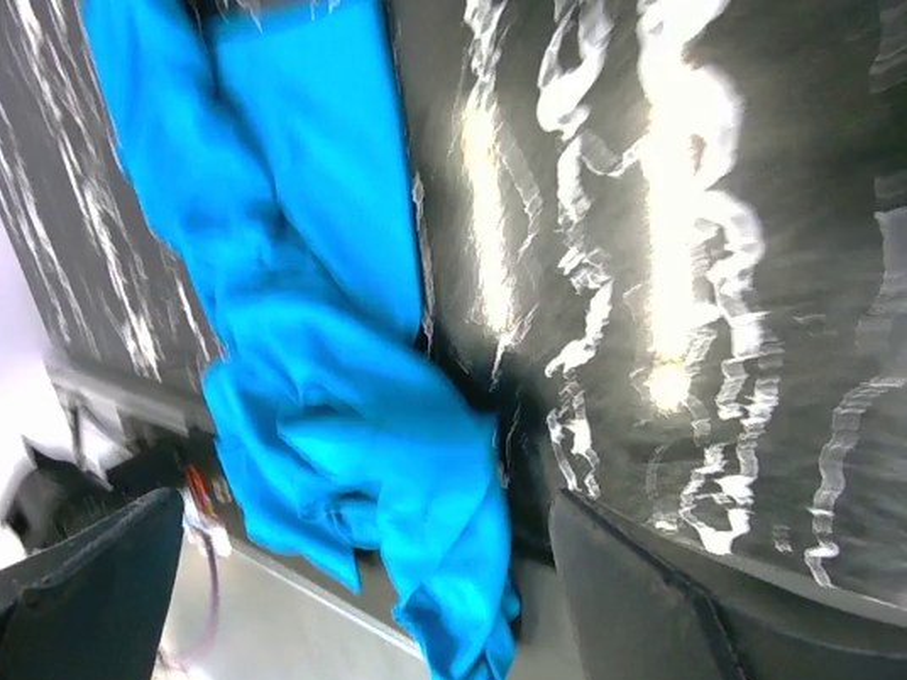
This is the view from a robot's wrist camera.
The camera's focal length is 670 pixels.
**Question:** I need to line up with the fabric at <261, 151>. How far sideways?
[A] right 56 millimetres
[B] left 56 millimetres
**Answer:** B

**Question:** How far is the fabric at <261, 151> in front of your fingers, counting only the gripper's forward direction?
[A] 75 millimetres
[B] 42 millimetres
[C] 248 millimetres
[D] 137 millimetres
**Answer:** C

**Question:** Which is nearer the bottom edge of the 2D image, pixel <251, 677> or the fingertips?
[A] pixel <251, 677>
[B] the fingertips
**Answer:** A

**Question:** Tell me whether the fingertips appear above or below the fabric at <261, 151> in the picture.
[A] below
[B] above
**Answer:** A

